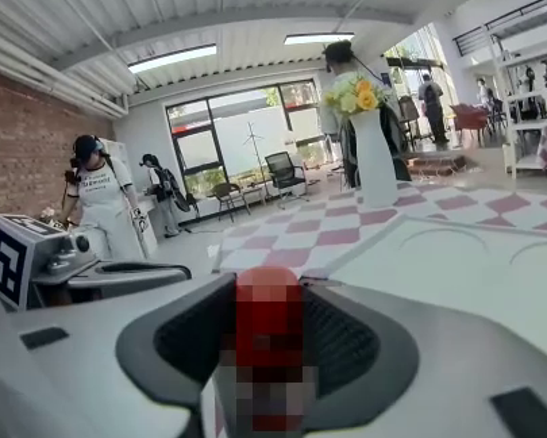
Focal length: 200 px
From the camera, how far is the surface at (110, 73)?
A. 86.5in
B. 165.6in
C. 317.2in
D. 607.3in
A
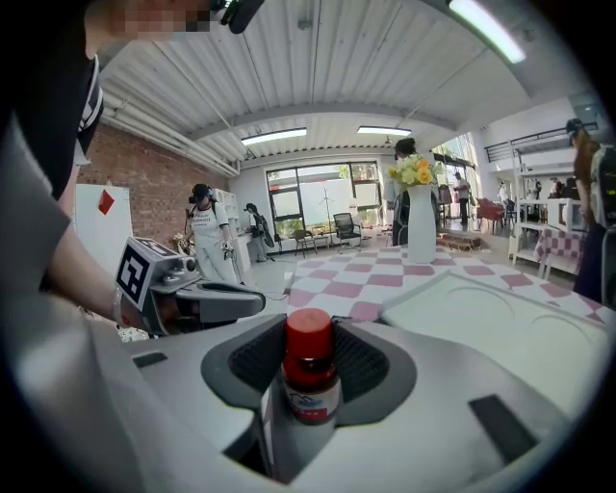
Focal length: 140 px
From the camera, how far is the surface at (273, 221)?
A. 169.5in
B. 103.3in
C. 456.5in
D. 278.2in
A
